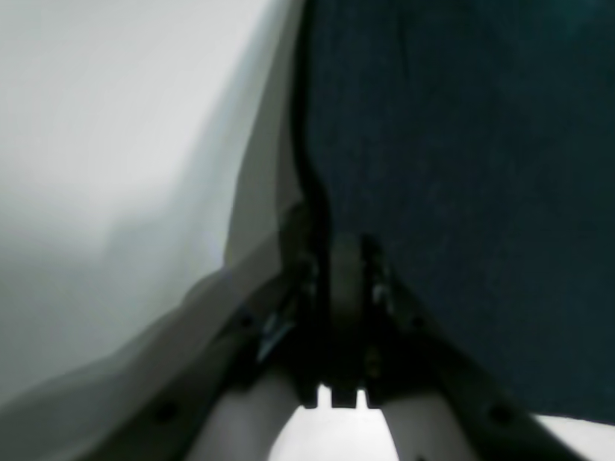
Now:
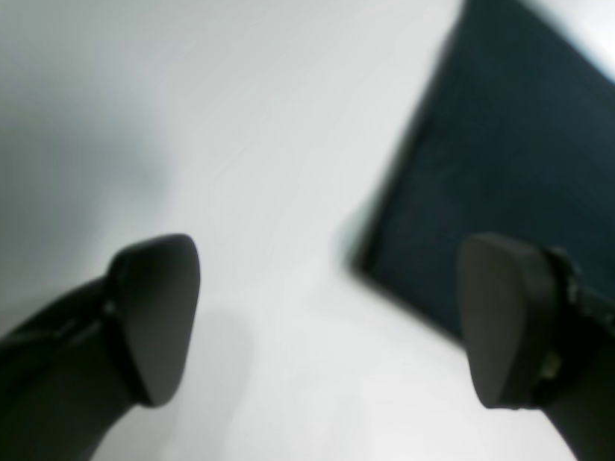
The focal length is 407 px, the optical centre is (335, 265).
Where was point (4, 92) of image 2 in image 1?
out of view
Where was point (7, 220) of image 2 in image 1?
out of view
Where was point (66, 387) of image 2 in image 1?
on the gripper
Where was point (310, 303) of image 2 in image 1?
[146, 34]
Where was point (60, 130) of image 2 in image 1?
out of view
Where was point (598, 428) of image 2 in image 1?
on the gripper
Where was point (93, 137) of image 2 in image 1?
out of view
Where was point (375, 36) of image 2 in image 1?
out of view
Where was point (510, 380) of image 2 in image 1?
on the gripper
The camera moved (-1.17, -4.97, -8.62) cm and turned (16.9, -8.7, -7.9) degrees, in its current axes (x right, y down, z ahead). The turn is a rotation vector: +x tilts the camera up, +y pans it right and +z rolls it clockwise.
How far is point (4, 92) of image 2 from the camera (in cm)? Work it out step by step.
Match in image 1: out of view, so can't triangulate
Estimated depth ≈ 18.7 cm
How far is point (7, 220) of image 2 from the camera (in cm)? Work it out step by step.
Match in image 1: out of view, so can't triangulate
Estimated depth ≈ 17.2 cm
